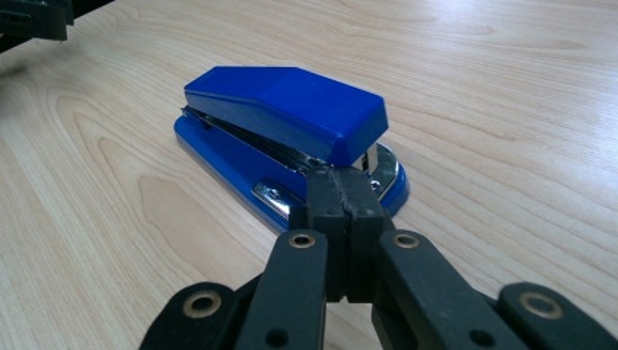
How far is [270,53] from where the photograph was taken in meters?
0.244

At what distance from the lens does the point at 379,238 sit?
2.88 inches

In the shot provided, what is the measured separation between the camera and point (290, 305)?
5.3 cm

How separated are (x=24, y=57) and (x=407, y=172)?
40.2 cm

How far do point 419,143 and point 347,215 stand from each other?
3.78 inches

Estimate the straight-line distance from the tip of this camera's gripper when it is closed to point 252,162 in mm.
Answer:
57

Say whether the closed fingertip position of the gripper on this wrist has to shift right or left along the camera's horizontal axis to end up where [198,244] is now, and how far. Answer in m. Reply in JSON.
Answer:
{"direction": "left", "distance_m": 0.058}

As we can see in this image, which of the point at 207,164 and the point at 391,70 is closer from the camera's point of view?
the point at 207,164

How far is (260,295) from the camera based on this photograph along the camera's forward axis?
0.055 m

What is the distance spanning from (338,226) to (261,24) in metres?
0.255

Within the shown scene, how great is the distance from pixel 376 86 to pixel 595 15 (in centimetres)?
15.2

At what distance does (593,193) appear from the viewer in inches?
4.98

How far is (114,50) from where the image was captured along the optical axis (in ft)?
0.978

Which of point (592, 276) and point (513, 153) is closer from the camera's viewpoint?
point (592, 276)

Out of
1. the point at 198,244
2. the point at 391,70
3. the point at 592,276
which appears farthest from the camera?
the point at 391,70

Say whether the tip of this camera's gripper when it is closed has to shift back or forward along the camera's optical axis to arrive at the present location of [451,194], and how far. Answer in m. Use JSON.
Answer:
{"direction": "forward", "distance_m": 0.025}

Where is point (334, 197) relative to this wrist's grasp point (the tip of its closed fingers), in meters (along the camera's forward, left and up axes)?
(-0.027, 0.002, 0.000)

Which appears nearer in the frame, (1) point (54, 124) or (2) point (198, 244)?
(2) point (198, 244)

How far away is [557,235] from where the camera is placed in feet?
0.388

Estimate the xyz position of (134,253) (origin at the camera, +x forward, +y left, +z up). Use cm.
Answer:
(14.6, 8.0, -3.6)

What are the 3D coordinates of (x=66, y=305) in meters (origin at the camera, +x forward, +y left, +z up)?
(0.134, 0.103, -0.056)

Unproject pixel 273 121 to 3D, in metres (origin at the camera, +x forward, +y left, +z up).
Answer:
(0.105, 0.012, 0.017)

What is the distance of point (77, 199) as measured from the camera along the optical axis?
176 millimetres

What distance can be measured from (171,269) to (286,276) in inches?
3.83

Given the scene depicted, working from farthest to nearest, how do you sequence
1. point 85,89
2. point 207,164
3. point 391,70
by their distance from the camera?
point 85,89
point 391,70
point 207,164

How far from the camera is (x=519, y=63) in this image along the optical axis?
186 millimetres

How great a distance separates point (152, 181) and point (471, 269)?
16.0cm
